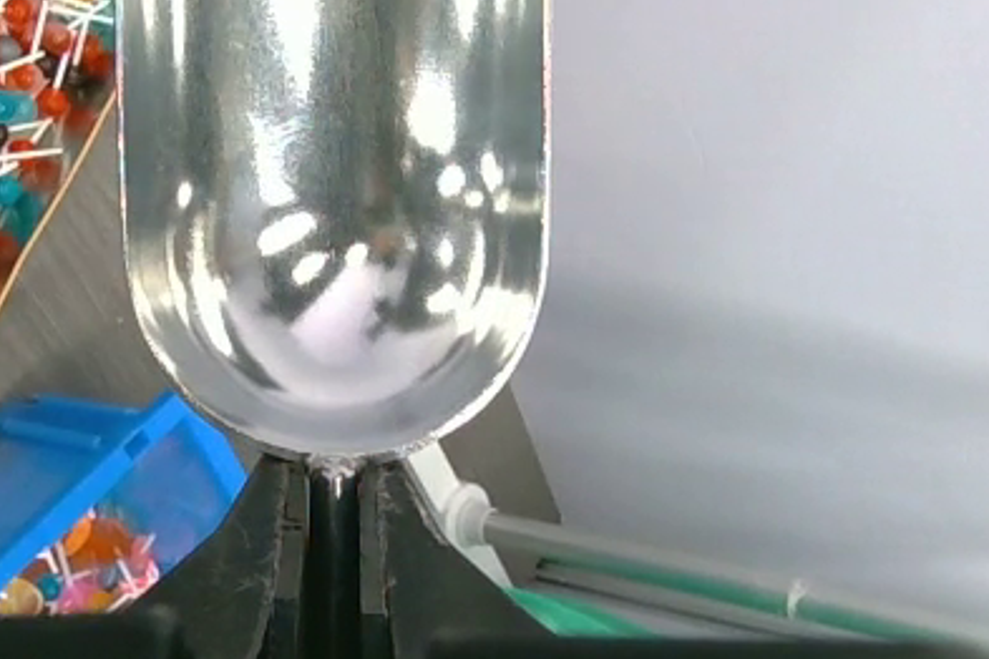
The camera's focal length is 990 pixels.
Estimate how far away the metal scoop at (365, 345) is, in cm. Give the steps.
Actual size ≈ 4.6 cm
Edges: (152, 345), (522, 345)
Size in pixels = 522 - 152 = 370 px
Distance from the camera = focal length · actual size / size in pixels = 990 · 4.6 / 370 = 12.3 cm
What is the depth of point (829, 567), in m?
0.718
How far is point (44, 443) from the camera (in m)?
0.416
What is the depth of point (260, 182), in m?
0.117
